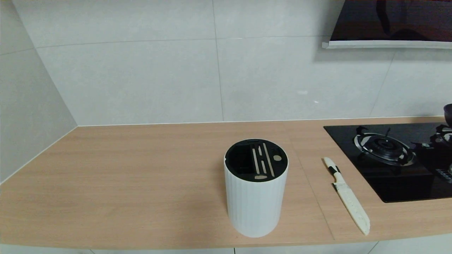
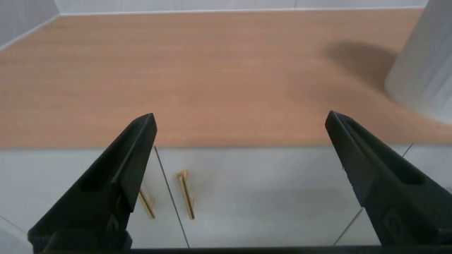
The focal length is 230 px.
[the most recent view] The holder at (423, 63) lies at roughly 32.4 centimeters from the camera.
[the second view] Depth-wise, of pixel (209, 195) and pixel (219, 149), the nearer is pixel (219, 149).
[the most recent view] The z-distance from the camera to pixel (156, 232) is 57.6 centimeters.
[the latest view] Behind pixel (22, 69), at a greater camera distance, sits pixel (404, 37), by 10.4 centimeters.
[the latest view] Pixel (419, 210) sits 6.6 centimeters from the camera.
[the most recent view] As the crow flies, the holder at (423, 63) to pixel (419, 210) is 36.3 centimeters.
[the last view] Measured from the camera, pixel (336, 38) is 58.3 centimeters away.
